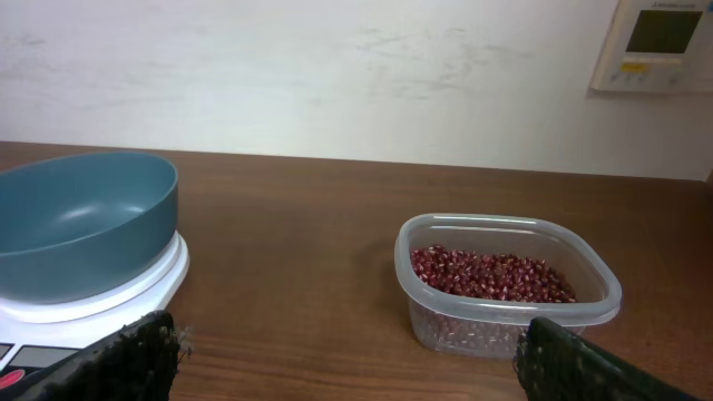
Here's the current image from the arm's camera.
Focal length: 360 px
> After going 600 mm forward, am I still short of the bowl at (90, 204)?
nope
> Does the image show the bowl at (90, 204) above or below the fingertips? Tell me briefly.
The bowl at (90, 204) appears above the fingertips in the image.
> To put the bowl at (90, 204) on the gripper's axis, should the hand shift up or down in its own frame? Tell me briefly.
It's down in the gripper's frame.
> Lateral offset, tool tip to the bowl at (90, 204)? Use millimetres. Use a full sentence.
The left/right displacement of the bowl at (90, 204) relative to the tool tip is 268 mm to the left.
